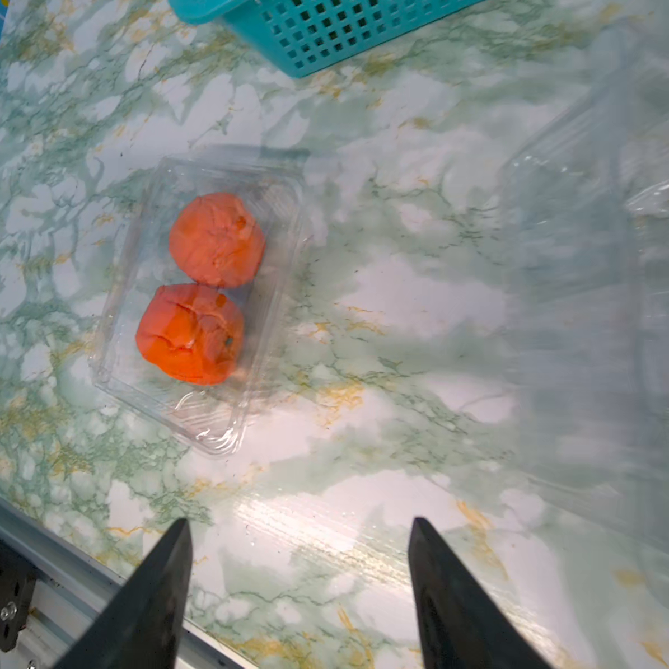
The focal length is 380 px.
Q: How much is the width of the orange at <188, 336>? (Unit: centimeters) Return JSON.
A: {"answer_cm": 7.1}
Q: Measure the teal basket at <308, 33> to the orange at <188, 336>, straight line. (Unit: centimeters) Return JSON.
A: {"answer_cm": 21.2}
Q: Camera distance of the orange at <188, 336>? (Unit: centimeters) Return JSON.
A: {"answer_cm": 24.8}
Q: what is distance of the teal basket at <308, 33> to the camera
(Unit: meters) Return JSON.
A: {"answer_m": 0.261}
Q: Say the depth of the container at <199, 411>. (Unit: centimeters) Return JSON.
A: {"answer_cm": 30.2}
